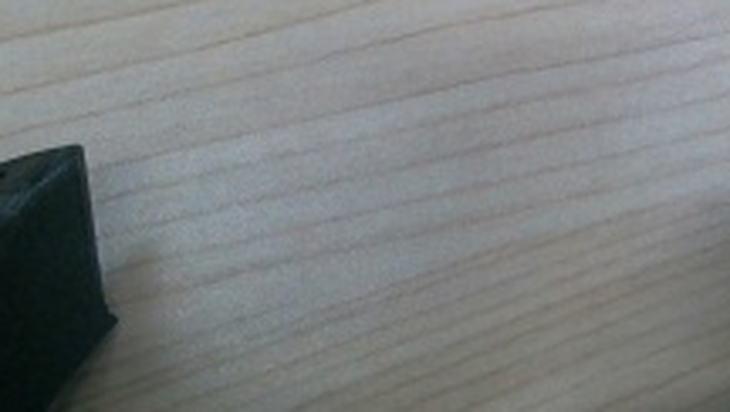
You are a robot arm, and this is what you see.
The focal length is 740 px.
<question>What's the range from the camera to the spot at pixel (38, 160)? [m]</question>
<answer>The depth is 0.080 metres.</answer>
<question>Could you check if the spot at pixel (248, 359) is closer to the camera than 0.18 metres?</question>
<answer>Yes.</answer>
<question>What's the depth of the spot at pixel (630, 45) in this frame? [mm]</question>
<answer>Looks like 113 millimetres.</answer>
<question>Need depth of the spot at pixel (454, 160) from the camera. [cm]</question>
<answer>Its depth is about 10.7 centimetres.</answer>
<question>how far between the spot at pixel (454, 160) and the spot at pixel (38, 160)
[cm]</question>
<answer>I get 5.5 centimetres.</answer>
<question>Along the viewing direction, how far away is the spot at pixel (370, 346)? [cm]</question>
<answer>Its depth is about 9.8 centimetres.</answer>
